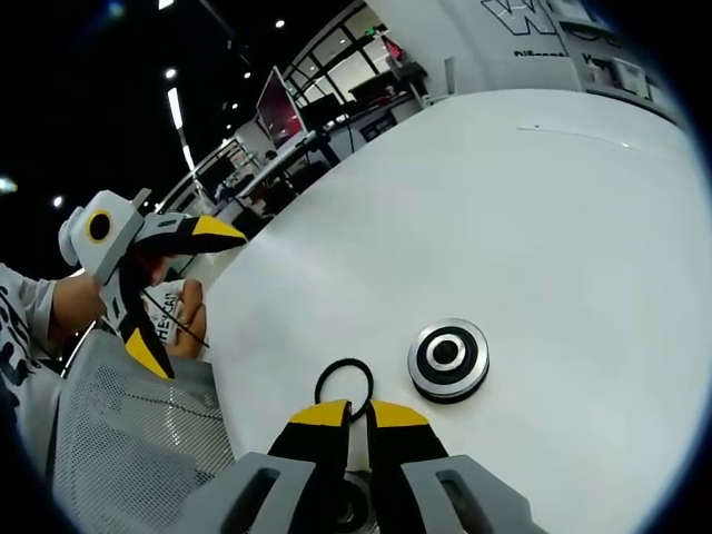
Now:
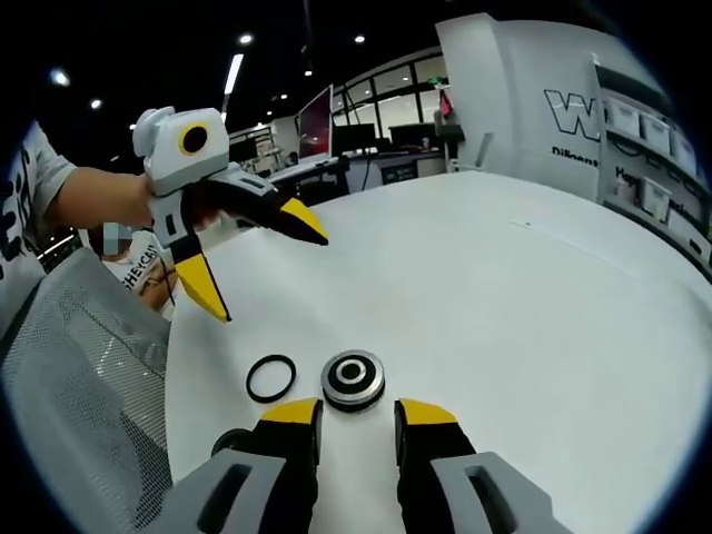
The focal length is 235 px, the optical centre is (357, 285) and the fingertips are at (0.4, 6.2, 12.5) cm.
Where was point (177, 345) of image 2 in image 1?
[226, 382]
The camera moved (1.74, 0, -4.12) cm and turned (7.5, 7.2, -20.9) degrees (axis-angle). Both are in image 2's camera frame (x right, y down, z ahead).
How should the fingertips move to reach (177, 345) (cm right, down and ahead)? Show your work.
In image 1: (226, 382)
Lens distortion: too large to triangulate
Depth by eye ≈ 21.5 cm
Right of the camera ≈ -21.6 cm
Down from the camera ≈ 7.2 cm
Offset = (right, down, depth) - fingertips = (-21.6, 7.2, 21.5) - (0.4, 6.2, 12.5) = (-22.0, 1.0, 9.0) cm
Would closing now pinch that exact spot? no
